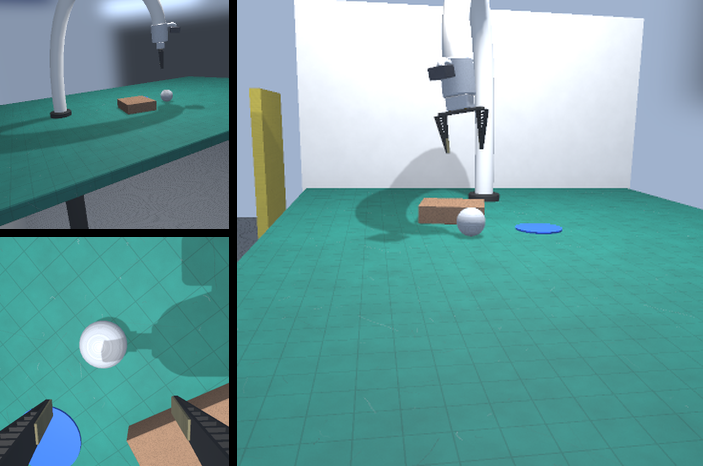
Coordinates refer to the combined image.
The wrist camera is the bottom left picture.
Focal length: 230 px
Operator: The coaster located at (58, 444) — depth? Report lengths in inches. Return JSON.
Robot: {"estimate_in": 12.9}
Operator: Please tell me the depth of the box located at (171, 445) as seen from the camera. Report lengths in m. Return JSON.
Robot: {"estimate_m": 0.268}
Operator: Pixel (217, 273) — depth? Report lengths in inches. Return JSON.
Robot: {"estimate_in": 10.7}
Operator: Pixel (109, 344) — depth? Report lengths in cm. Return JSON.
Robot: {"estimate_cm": 24.5}
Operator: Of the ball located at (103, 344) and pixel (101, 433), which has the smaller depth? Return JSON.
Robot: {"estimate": "ball located at (103, 344)"}
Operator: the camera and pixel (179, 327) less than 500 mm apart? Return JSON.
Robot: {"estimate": true}
